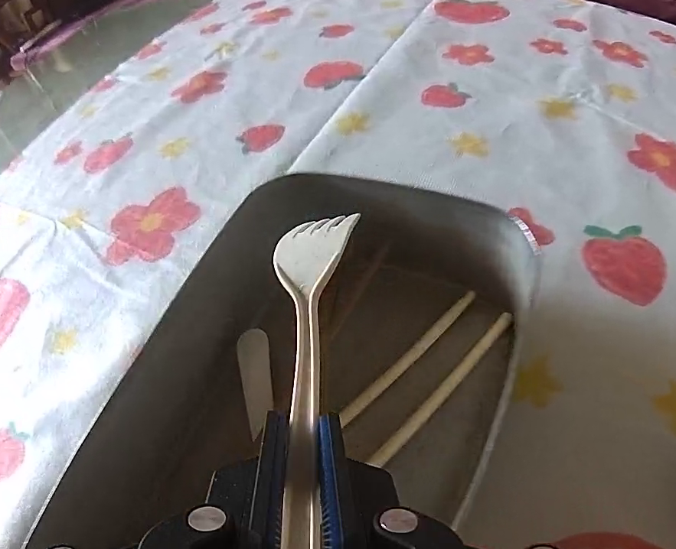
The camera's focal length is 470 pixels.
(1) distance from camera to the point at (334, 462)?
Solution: 9.4 centimeters
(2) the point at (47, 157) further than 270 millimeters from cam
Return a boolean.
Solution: True
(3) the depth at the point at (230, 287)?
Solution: 19.9 centimeters
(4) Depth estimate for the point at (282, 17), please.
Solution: 49.1 centimeters
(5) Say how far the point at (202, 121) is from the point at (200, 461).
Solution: 27.5 centimeters
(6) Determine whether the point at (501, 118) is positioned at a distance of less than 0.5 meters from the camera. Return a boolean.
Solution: True
